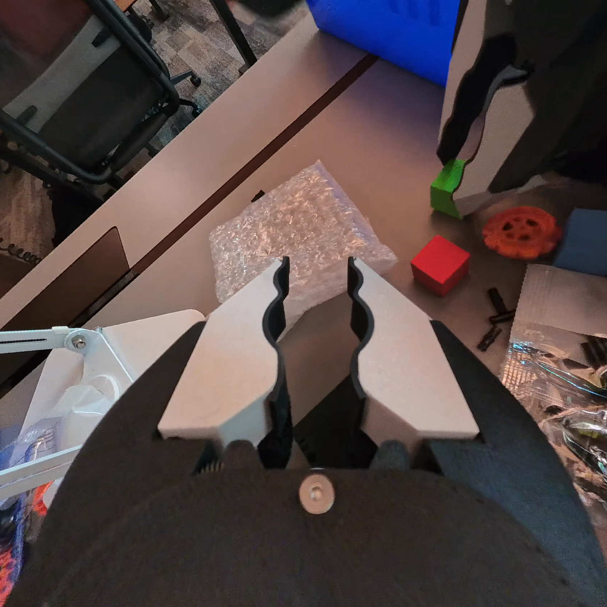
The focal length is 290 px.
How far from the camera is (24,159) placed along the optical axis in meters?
1.431

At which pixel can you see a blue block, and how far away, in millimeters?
(597, 241), 139 millimeters

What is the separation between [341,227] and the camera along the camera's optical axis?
7.83 inches

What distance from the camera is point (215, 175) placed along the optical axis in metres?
0.343

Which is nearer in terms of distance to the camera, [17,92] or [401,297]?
[401,297]

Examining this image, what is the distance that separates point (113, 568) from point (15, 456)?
312 mm

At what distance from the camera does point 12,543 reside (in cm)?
24.6

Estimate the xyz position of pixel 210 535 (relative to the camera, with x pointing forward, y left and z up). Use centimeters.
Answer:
(4.7, 1.4, -3.5)

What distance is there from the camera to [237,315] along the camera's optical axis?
9.8cm

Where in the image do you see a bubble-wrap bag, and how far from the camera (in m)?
(295,234), 0.220 m

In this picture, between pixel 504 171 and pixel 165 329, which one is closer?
pixel 504 171

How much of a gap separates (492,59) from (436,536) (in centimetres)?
16.8

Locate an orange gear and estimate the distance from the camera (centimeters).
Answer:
(520, 232), 16.7 centimeters

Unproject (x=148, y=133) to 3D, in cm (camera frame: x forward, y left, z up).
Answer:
(112.4, 58.7, 65.7)

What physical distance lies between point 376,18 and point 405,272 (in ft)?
0.779

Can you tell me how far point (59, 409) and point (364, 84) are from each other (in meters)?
0.393

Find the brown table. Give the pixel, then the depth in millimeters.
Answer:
[347,125], 277 millimeters

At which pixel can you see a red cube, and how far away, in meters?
[439,264], 0.172 meters

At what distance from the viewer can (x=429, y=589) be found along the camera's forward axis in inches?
1.59

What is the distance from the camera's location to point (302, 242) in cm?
21.2

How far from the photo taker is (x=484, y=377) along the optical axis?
0.238 ft

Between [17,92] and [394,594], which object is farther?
[17,92]
